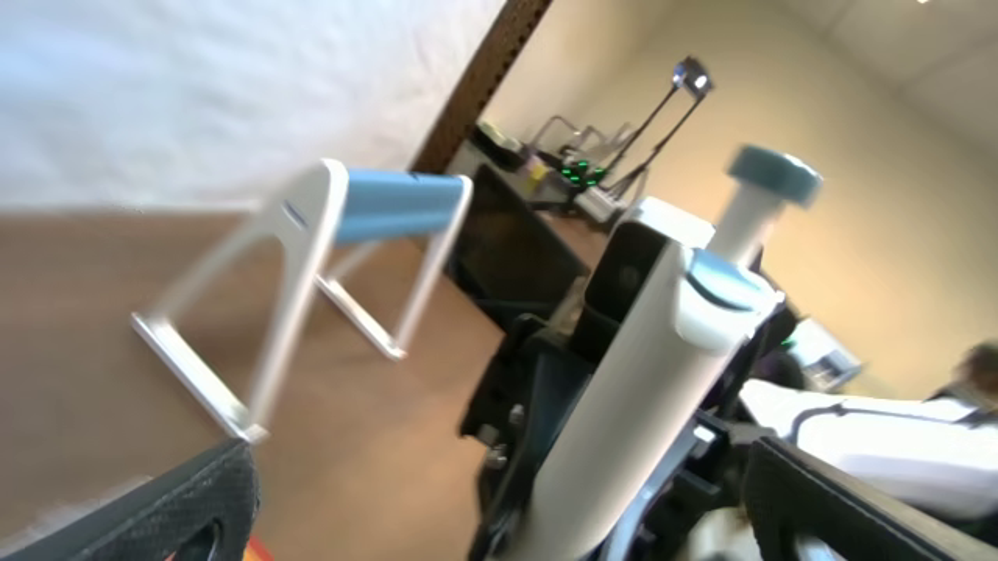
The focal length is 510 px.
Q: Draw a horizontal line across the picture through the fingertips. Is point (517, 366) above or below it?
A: above
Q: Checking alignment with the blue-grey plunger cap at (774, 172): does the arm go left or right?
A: right
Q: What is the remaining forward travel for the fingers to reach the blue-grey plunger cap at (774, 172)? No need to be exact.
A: about 4 centimetres
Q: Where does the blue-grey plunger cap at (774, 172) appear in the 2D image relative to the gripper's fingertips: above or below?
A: above
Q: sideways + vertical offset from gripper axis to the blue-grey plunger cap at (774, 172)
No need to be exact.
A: right: 6 centimetres; up: 5 centimetres
